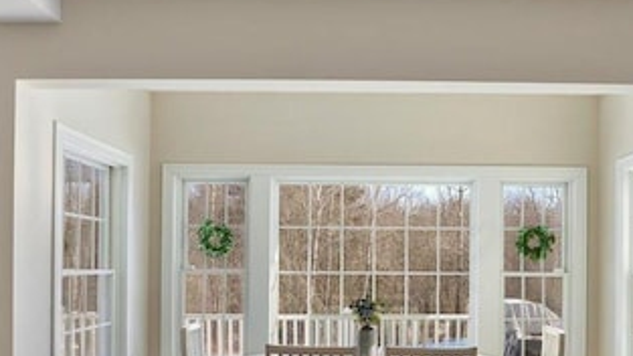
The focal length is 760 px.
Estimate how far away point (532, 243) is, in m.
6.094
